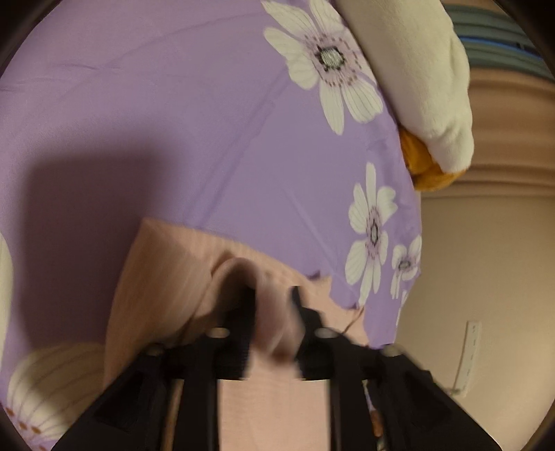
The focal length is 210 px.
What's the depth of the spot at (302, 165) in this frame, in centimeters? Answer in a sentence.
From where the picture was taken, the spot at (302, 165) is about 17.3 cm away.

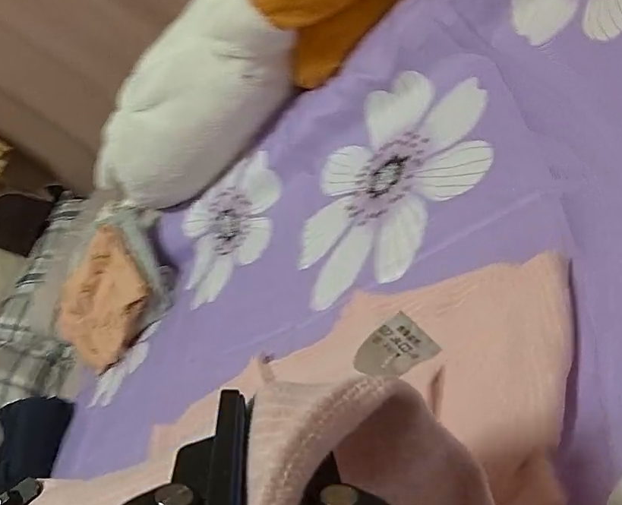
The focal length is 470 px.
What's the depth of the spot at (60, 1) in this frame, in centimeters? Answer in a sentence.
From where the picture was taken, the spot at (60, 1) is about 116.8 cm away.

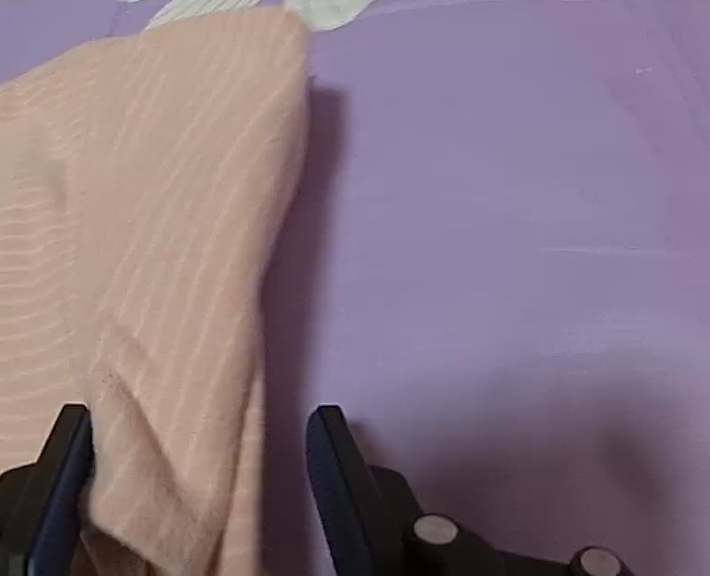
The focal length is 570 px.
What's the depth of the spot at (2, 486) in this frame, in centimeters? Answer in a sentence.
From where the picture was taken, the spot at (2, 486) is about 7.8 cm away.

